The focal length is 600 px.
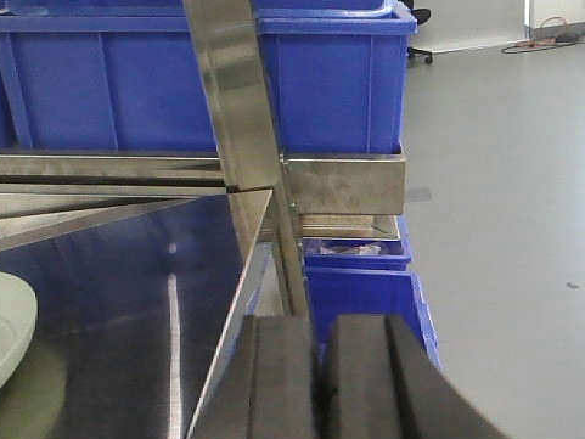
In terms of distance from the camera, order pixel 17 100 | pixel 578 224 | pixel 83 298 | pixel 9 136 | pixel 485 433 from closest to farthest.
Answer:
pixel 485 433, pixel 83 298, pixel 17 100, pixel 9 136, pixel 578 224

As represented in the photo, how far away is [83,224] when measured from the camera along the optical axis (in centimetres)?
61.2

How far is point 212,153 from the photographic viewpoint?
2.227 ft

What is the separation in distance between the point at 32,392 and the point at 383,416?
1.130 ft

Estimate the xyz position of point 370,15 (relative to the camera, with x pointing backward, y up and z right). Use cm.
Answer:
(-62.4, 21.6, 8.2)

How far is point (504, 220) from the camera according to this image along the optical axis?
86.83 inches

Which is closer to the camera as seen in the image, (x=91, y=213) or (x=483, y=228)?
(x=91, y=213)

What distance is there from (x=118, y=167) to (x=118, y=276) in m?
0.225

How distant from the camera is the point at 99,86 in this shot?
2.233ft

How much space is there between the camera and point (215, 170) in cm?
66.8

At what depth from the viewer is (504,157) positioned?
274.0 centimetres

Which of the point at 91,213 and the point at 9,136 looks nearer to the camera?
the point at 91,213

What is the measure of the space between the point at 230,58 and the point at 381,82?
176 millimetres

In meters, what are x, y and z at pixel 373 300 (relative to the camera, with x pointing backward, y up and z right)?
(-1.277, -0.173, 0.174)

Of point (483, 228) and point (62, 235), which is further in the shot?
point (483, 228)

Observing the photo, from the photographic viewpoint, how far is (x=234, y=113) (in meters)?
0.607

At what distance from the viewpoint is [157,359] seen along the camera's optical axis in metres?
0.388

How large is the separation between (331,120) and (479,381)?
1.059 m

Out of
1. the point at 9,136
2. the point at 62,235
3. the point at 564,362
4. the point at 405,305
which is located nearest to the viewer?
the point at 62,235

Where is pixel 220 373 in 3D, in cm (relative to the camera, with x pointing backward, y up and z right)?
(-37.9, -9.5, -4.4)

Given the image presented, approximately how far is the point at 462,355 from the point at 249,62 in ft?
4.063

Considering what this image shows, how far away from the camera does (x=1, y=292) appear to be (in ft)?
1.467

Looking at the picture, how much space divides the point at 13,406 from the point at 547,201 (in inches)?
87.95
